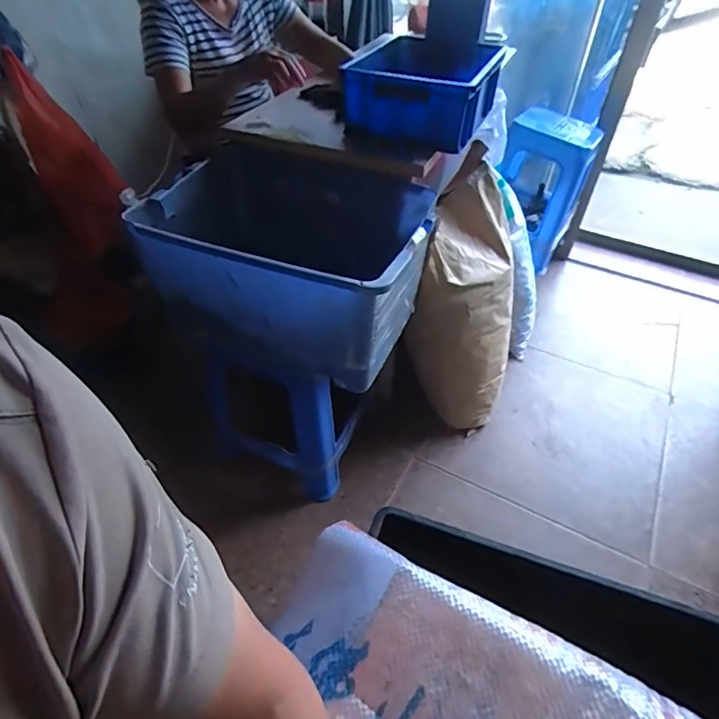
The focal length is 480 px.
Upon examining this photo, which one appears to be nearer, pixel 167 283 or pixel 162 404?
pixel 167 283

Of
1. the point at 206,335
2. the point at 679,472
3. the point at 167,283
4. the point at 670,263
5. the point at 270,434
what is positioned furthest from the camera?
the point at 670,263

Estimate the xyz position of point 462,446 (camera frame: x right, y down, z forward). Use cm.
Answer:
(29.5, 24.9, 137.1)

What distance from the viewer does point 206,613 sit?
0.227 m

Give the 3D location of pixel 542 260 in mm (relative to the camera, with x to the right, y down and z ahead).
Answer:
(672, -365, 1755)

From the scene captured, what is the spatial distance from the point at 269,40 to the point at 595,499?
148.1 centimetres

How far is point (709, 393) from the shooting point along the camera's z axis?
4.972 feet

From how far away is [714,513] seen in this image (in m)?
1.210

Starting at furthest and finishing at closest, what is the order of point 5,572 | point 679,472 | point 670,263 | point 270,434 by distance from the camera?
point 670,263 → point 679,472 → point 270,434 → point 5,572

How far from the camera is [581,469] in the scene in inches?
52.37

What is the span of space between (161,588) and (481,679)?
248mm

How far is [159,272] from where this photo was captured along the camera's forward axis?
2.936 ft

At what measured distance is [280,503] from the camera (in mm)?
1203

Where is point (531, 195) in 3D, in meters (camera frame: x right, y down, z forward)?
(0.697, -0.664, 1.935)

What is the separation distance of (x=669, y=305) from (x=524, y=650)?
1903 millimetres

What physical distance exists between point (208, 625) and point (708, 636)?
0.865 m

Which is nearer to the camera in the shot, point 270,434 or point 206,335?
point 206,335

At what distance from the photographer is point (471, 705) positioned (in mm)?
322

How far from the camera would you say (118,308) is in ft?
4.800

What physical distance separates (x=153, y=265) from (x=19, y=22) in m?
0.753

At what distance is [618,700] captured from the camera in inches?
12.71

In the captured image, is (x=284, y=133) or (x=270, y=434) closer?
(x=284, y=133)

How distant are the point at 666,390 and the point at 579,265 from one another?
69.2 cm
